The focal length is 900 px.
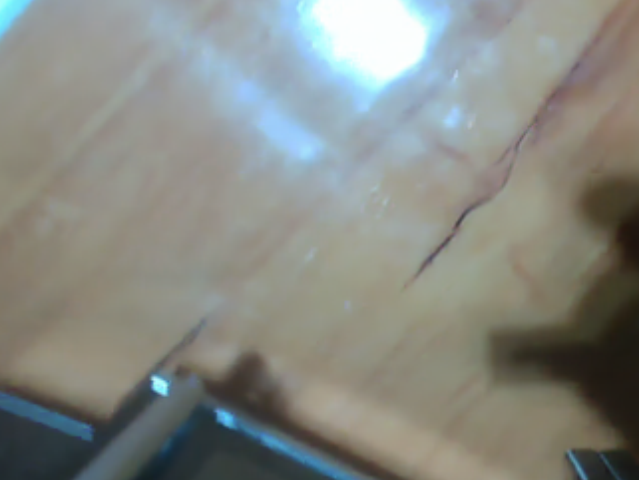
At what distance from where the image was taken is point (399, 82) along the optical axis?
17.20 inches

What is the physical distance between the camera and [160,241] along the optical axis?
1.535 feet

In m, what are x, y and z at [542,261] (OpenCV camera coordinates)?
(0.111, 0.011, 0.440)

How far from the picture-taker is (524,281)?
443 millimetres

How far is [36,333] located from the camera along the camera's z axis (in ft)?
1.592

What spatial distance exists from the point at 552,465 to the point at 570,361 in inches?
2.25

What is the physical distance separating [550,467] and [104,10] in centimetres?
31.8

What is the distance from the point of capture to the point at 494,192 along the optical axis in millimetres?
438

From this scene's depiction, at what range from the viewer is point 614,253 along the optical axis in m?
0.434

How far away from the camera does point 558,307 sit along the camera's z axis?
1.452 ft

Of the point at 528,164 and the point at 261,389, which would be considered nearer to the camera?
the point at 528,164

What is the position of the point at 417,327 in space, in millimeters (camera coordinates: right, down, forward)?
(49, 45, 456)

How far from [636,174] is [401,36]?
132 mm

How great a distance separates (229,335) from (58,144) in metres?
0.125

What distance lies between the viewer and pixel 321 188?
451 mm

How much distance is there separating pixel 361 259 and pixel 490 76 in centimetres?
11.1

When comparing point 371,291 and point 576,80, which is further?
point 371,291

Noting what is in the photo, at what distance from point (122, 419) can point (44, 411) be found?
39 mm

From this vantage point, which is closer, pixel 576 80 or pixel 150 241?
pixel 576 80

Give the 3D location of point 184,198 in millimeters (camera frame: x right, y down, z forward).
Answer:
(-66, -21, 462)

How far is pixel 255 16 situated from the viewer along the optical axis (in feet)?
1.452
